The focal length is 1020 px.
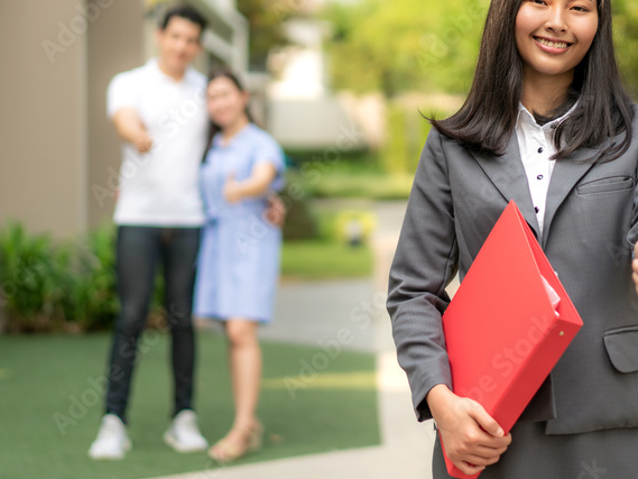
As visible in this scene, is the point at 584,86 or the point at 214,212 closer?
the point at 584,86

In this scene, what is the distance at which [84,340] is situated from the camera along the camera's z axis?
7.87 m

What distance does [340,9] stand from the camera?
170 feet

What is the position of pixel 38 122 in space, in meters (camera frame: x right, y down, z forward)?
(-2.20, -0.92, 8.25)

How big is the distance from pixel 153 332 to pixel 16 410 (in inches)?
104

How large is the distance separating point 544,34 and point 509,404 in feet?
2.33

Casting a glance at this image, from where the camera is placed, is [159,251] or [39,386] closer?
[159,251]

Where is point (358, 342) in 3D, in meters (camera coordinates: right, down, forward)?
(0.31, 0.81, 8.15)

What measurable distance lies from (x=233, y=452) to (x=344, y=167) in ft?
115

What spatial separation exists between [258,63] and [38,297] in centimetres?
2532

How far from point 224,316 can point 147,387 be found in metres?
1.79

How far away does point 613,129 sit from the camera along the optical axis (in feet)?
6.36

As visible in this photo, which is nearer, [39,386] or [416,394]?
[416,394]

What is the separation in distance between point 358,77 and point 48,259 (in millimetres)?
40774

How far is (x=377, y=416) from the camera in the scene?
5.74 m

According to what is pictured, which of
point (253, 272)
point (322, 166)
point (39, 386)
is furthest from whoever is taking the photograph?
point (322, 166)

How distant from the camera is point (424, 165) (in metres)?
2.05

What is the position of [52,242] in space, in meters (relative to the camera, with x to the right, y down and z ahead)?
(-2.09, 0.02, 8.26)

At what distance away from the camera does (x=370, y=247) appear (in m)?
16.0

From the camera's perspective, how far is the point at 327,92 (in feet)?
171

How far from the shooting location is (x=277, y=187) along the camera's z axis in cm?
499

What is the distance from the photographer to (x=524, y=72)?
2038mm

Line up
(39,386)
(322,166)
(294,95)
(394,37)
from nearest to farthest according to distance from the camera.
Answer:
(39,386) → (322,166) → (394,37) → (294,95)
